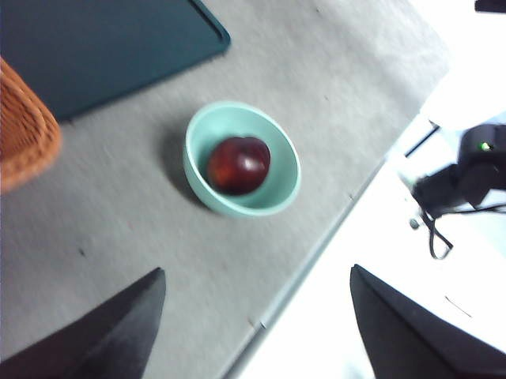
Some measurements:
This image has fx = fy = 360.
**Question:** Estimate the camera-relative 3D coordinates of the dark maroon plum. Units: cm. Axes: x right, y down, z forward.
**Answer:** (-1.9, -2.3, 33.6)

